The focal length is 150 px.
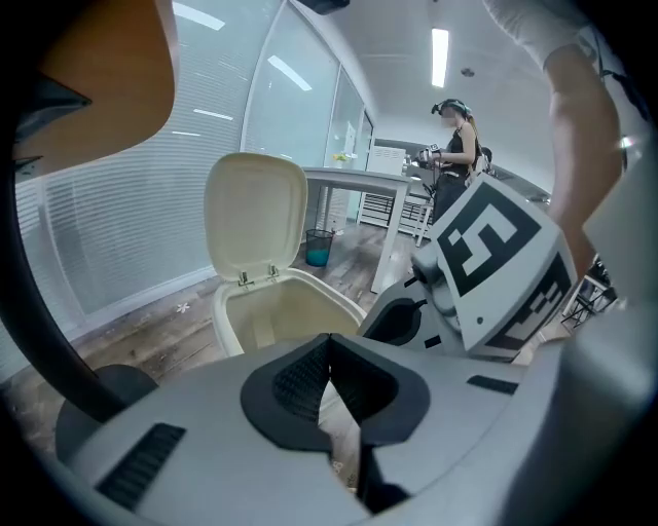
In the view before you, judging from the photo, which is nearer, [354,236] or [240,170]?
[240,170]

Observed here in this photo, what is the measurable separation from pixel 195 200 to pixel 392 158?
51.30 inches

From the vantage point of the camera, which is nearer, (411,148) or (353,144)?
(353,144)

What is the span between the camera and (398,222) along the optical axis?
0.861m

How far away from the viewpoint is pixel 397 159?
0.962 m

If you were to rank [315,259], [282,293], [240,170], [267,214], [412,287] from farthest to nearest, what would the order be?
[315,259] → [282,293] → [267,214] → [240,170] → [412,287]

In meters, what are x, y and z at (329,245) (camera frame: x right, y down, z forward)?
(-0.001, -0.137, 1.225)

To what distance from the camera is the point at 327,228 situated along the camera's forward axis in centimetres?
195.6

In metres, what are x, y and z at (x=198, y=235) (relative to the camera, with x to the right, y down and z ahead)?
(-0.762, -0.155, 0.746)

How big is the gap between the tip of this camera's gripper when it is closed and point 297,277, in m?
0.237

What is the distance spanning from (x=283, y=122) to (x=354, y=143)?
4.889 ft

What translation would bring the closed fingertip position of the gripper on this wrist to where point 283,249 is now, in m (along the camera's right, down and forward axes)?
(-0.109, -0.082, 0.220)

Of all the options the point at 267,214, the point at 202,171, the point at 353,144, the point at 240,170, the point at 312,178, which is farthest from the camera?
the point at 353,144

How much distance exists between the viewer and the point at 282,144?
1.021 metres

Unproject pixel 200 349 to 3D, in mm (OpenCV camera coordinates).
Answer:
(-500, 342, 455)

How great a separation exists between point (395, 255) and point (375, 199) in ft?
6.237

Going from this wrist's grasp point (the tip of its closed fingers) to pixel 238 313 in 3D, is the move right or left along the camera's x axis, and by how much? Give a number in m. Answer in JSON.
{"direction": "left", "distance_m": 0.193}

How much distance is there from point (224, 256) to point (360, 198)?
127.59 inches

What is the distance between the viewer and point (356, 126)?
1882 millimetres

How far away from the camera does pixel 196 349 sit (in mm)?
447

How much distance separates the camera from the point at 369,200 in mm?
3253

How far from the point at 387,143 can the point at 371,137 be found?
54.4 centimetres

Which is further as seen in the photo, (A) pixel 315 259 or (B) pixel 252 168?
(A) pixel 315 259

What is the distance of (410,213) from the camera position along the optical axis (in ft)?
9.972

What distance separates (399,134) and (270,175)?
3.792 m

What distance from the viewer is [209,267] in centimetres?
85.6
